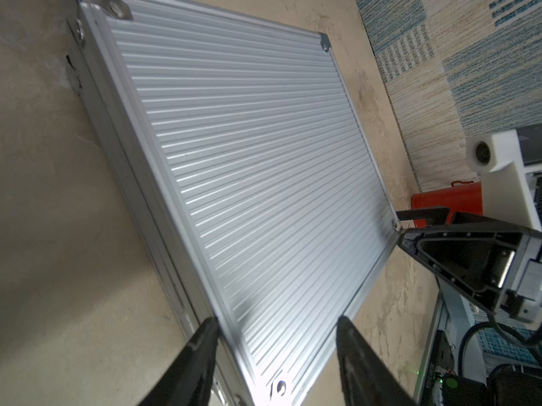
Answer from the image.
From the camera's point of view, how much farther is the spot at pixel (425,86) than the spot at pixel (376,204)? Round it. 10 inches
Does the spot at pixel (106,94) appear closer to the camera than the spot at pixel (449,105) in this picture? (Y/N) Y
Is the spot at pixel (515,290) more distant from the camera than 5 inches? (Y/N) Y
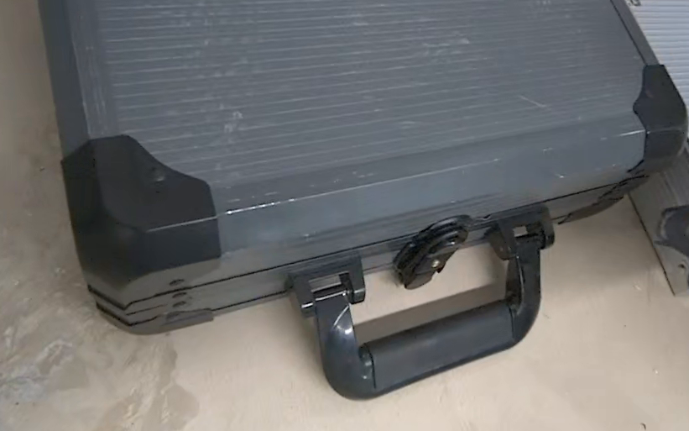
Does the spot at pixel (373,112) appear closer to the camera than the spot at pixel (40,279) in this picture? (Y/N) Y
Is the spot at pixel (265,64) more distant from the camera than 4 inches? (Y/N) Y
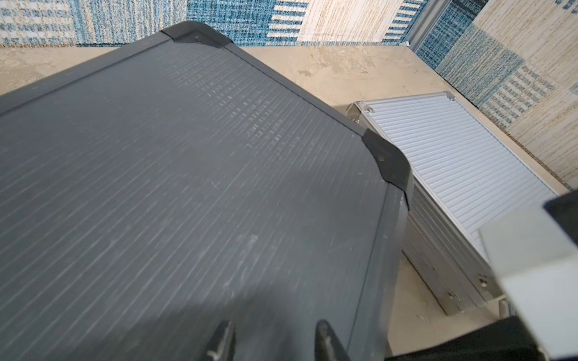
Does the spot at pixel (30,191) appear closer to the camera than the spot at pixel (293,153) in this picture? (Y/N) Y
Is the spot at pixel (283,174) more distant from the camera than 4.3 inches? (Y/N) Y
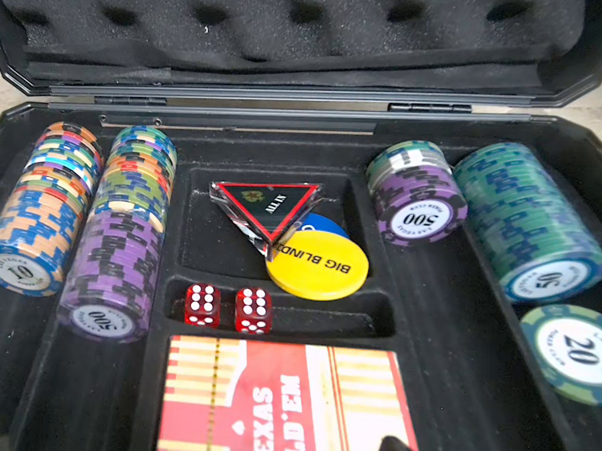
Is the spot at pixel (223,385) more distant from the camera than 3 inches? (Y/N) Y
